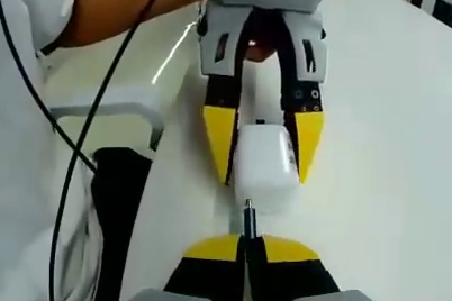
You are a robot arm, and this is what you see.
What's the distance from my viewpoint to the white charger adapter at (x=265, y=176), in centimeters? about 13.4 cm
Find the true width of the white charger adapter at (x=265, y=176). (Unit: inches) about 1.5 in
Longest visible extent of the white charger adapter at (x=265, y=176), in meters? about 0.057 m
